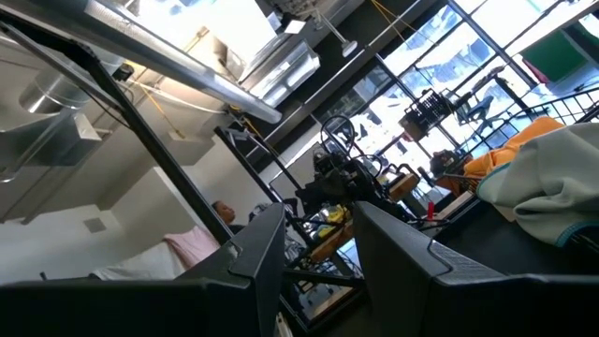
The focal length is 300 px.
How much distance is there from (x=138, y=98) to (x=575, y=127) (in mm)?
3556

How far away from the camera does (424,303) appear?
2.48 inches

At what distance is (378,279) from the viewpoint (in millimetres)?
86

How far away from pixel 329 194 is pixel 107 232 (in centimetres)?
415.6

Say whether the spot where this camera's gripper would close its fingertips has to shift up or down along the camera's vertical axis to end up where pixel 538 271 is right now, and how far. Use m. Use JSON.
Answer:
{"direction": "down", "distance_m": 0.125}

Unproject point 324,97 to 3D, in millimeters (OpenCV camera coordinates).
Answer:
(398, -1038, 4629)

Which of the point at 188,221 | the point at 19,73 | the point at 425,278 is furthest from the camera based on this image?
the point at 188,221

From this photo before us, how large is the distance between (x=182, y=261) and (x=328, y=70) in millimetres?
3232

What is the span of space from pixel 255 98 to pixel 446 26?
2765 millimetres

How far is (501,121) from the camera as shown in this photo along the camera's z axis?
3.704 meters

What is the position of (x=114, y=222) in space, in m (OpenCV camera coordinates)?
(-2.440, 0.745, 4.030)

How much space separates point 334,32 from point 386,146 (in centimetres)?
174.9

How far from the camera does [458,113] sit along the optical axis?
3.893m

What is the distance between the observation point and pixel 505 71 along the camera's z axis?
3.765 meters

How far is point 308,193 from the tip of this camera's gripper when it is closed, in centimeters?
51.8

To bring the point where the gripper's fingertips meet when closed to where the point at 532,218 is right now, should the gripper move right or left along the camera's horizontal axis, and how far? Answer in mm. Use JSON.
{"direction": "right", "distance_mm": 194}

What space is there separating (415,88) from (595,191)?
435.5cm

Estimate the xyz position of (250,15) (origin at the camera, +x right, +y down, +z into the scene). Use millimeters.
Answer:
(-431, -1364, 2745)

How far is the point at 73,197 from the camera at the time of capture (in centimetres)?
363.2

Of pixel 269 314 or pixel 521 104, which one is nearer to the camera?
pixel 269 314

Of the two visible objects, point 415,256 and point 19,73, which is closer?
point 415,256

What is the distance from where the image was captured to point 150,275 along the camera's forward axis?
2827 mm

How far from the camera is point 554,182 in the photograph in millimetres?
255

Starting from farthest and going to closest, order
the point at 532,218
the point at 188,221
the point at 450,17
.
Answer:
the point at 450,17 > the point at 188,221 > the point at 532,218

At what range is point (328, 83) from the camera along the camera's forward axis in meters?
4.536

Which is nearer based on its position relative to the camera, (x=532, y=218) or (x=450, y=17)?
(x=532, y=218)

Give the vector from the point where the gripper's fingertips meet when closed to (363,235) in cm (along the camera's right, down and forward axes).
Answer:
(1.0, 0.3, -1.2)
